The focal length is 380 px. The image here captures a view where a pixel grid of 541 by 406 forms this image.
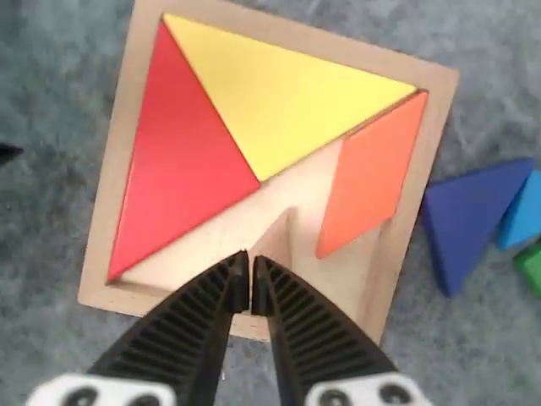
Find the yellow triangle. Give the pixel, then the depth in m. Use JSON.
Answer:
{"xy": [279, 93], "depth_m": 0.142}

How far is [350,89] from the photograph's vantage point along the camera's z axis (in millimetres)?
143

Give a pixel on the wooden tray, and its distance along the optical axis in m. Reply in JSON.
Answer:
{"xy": [117, 169], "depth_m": 0.144}

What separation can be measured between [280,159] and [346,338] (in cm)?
7.5

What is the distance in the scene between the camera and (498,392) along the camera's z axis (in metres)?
0.173

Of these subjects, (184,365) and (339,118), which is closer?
(184,365)

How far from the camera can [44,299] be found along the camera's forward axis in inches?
6.18

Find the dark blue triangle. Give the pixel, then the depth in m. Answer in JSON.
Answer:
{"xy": [465, 215], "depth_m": 0.153}

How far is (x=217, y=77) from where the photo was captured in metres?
0.140

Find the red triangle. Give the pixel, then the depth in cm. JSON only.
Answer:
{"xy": [177, 178], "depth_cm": 14.5}

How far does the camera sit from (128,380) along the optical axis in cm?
7.6

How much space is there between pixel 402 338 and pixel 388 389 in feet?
0.339

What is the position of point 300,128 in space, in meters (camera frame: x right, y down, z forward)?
(0.013, -0.026, 0.144)

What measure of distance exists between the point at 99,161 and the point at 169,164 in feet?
0.097

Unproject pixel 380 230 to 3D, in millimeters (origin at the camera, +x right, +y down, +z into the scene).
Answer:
(46, 13, 155)

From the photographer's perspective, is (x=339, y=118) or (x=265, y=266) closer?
(x=265, y=266)

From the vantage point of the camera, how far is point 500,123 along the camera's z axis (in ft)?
0.516

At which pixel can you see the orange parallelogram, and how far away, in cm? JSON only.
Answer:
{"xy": [371, 178], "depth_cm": 14.8}

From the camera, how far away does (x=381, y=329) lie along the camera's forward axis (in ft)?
0.518

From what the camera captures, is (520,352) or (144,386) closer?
(144,386)

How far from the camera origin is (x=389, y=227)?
0.152 meters
